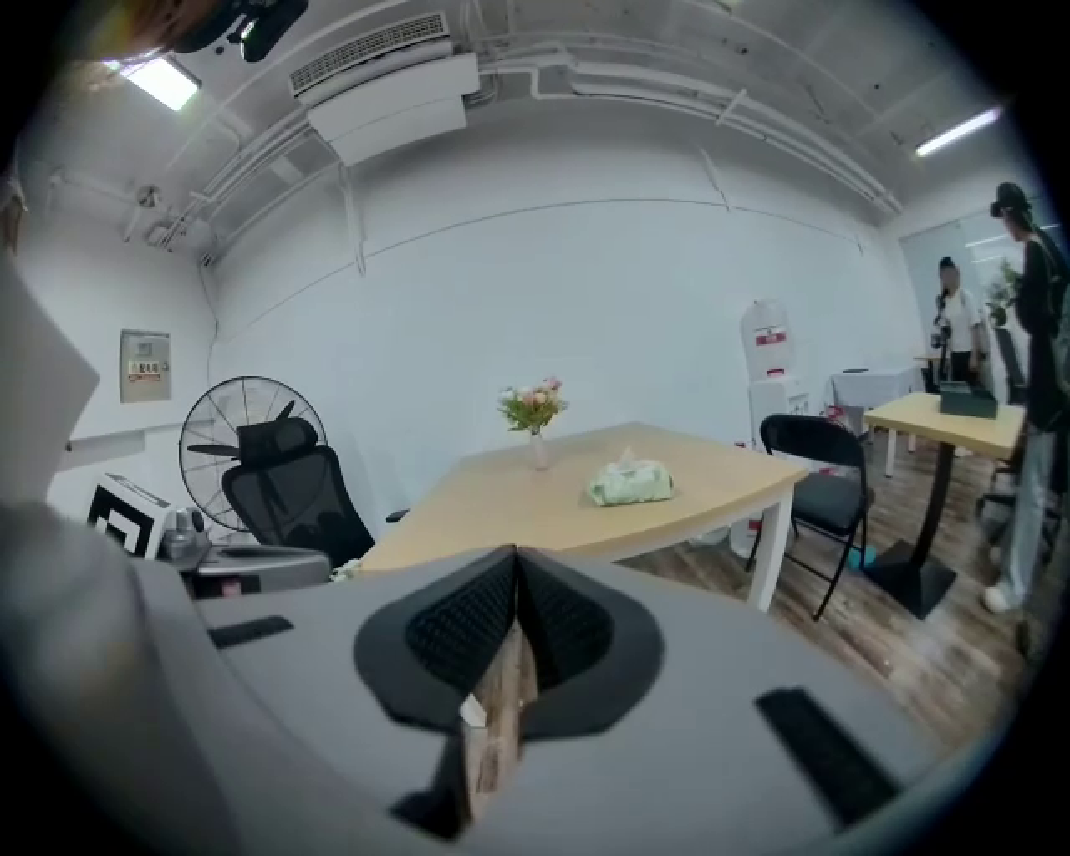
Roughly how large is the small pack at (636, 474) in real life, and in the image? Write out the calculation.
Real size ~ 15.9 cm
Endpoints: (591, 479), (669, 472)
Size in the image = sqrt((669 - 591)**2 + (479 - 472)**2) = 78 px
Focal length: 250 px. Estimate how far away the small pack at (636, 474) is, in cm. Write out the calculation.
Distance from the camera = focal length * real size / size in the image = 250 * 15.9 / 78 = 51.0 cm
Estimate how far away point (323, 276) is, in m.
1.26
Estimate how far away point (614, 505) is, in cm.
48.7
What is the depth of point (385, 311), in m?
1.30
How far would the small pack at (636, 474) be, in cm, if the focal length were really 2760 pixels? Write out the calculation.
Distance from the camera = focal length * real size / size in the image = 2760 * 15.9 / 78 = 562.6 cm
